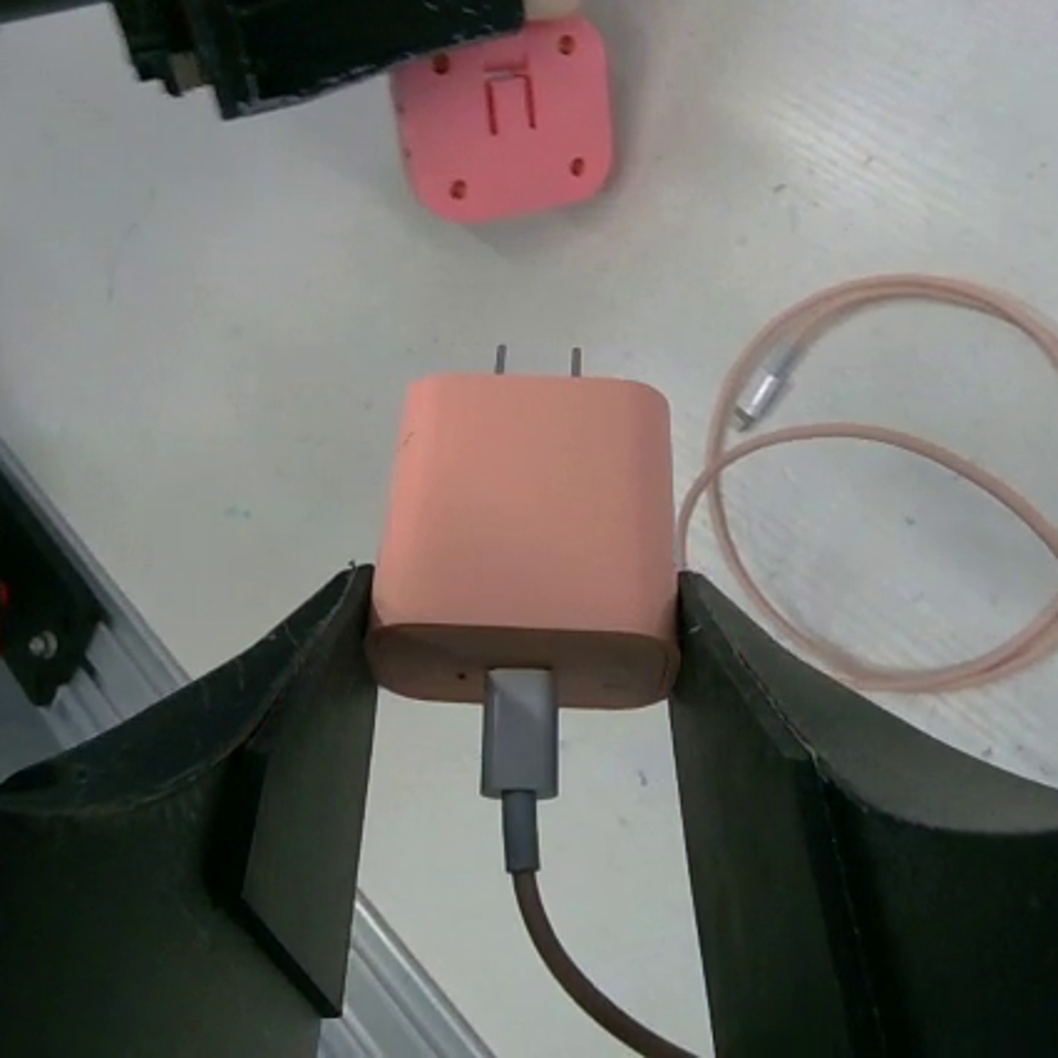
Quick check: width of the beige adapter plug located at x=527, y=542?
About 3.9 cm.
